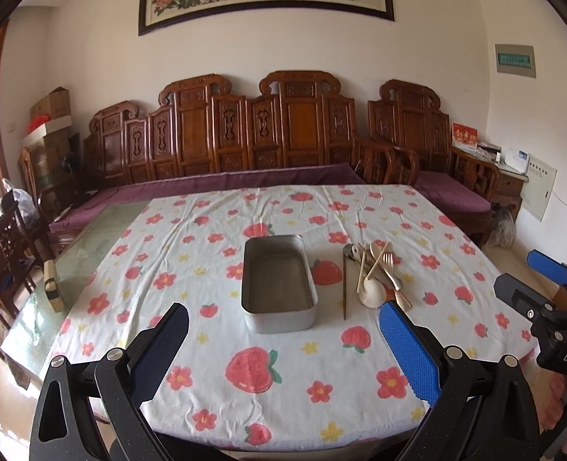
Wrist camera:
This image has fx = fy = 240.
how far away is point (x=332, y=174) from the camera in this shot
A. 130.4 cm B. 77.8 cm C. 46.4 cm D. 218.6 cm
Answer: A
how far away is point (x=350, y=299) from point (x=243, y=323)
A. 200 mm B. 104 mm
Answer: A
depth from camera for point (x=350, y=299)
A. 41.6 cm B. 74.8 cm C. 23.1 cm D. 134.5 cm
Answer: A
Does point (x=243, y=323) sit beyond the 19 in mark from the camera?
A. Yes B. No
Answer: B
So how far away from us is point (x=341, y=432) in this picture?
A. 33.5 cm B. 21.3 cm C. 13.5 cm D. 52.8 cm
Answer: B
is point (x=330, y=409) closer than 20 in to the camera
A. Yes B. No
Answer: A
